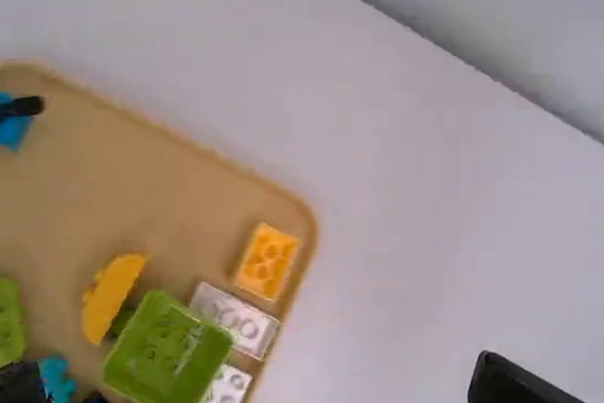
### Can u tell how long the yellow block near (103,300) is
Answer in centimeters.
5.7cm

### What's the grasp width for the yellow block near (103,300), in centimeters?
2.2cm

